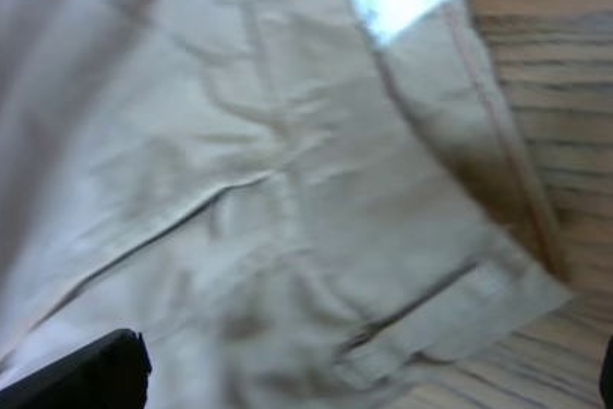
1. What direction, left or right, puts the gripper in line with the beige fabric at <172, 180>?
left
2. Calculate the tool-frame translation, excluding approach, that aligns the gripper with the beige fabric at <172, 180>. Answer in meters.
0.096 m left, 0.026 m down
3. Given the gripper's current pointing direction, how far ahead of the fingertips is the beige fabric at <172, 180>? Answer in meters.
approximately 0.137 m
